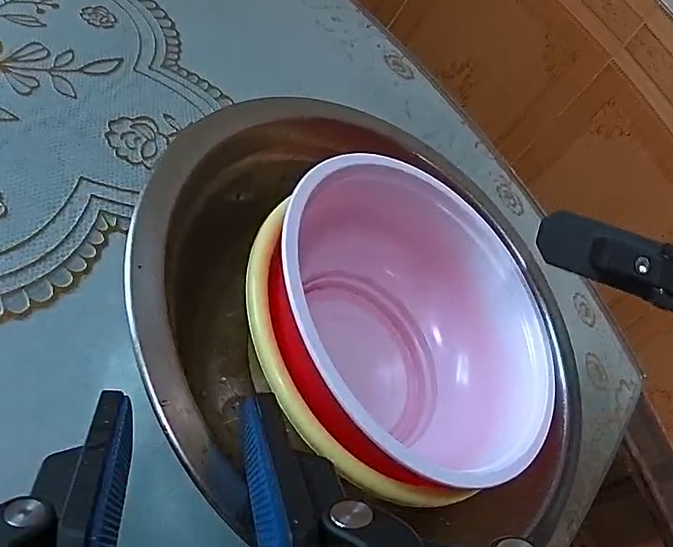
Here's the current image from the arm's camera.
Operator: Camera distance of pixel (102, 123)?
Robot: 21.7 cm
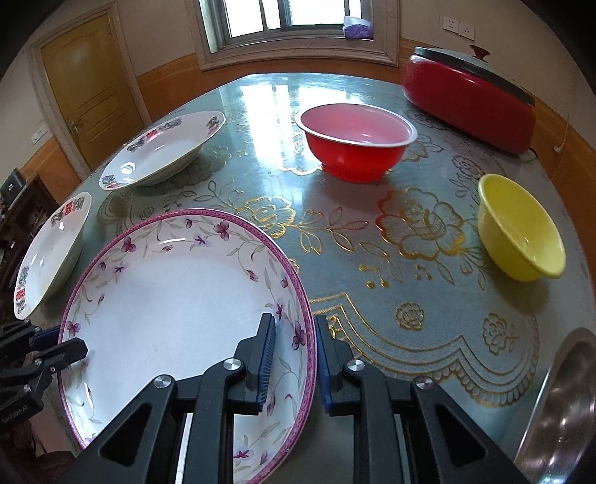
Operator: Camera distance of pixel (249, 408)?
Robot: 6.4 cm
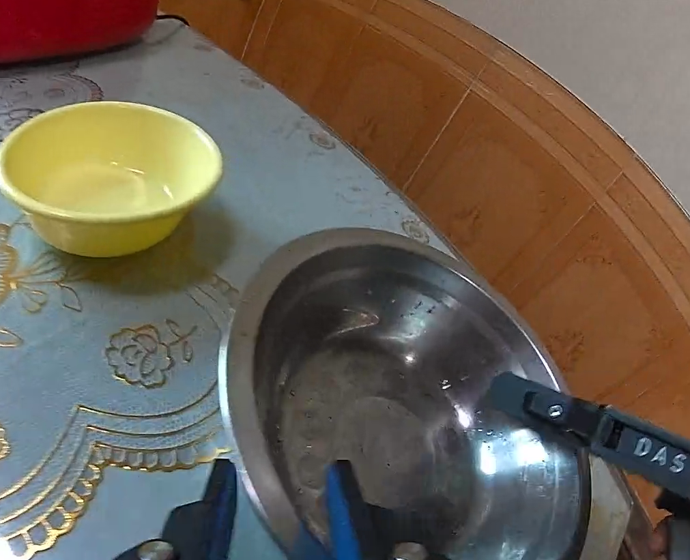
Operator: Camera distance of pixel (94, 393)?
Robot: 14.1 cm
